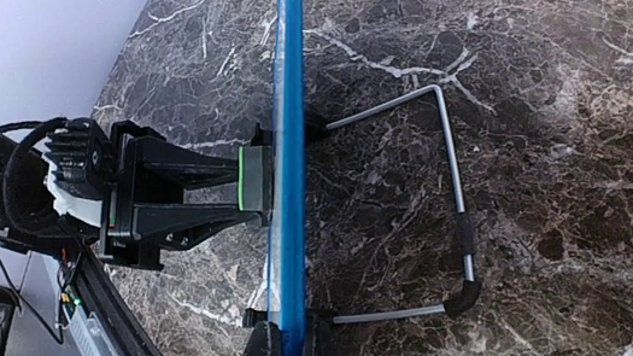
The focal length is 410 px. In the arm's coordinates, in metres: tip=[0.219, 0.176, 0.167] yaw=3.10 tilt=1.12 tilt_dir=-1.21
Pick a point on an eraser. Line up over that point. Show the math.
Eraser: at (256, 179)
Spot straight below the gripper: (471, 328)
Offset right in the image ≈ -0.087 m
Offset up in the image ≈ 0.092 m
Image right, in the arm's axes = (cos(yaw), sin(yaw)) = (cos(3.10), sin(3.10)) = (-0.999, 0.042)
Image up, in the arm's axes = (-sin(yaw), cos(yaw)) = (-0.042, -0.999)
Move = offset right · image right + offset up · image up = -0.087 · (-0.999, 0.042) + 0.092 · (-0.042, -0.999) = (0.083, -0.096) m
Target = tip + move = (0.219, 0.176) + (0.083, -0.096) = (0.302, 0.080) m
Distance to move = √(0.083² + (-0.096)²) = 0.127 m
Lined up to begin with (within 0.02 m)? 0.127 ≥ 0.02, so no
